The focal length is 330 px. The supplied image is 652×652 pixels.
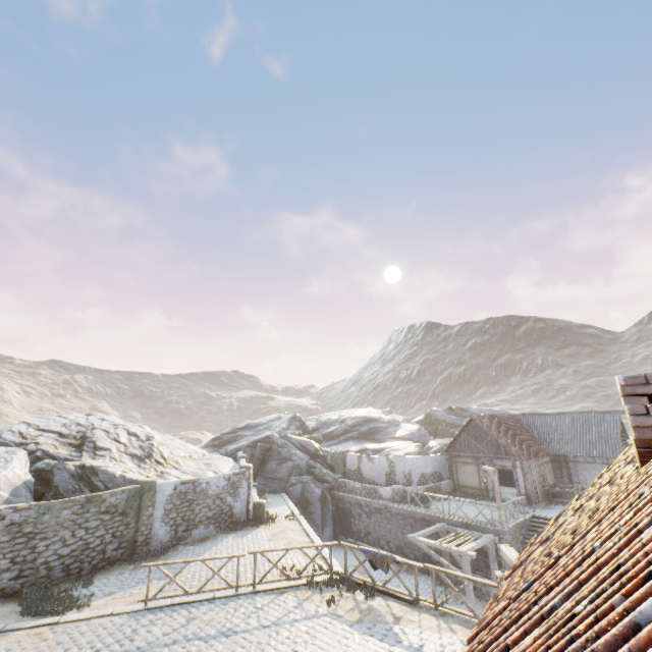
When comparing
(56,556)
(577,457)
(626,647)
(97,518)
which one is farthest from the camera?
(577,457)

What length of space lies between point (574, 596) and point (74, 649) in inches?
499

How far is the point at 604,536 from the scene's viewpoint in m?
3.07

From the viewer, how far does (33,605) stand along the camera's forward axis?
1074 cm

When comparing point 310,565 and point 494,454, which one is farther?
point 494,454

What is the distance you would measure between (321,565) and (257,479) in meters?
18.2

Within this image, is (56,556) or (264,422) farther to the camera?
(264,422)

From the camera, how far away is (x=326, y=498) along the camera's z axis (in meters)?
26.8

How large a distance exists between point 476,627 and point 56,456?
22.8m

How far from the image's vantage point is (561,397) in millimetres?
77062

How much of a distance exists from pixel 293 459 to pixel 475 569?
15.5 metres

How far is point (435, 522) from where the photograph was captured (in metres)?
20.5

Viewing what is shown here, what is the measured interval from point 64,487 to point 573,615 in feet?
66.4

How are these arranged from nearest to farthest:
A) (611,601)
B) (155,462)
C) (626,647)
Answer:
(626,647)
(611,601)
(155,462)

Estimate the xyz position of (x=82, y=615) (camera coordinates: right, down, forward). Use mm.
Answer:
(-7707, 9155, 10297)

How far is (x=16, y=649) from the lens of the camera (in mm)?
8898

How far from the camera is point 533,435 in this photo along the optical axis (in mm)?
27094

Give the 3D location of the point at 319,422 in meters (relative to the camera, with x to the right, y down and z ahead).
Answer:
(-0.87, 12.62, 42.72)

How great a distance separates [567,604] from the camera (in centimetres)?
255

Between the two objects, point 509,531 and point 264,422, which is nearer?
point 509,531

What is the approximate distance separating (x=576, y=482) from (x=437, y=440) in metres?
15.8

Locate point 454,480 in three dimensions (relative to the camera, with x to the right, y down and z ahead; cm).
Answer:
(1024, 1226, 2591)

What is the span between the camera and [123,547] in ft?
47.4
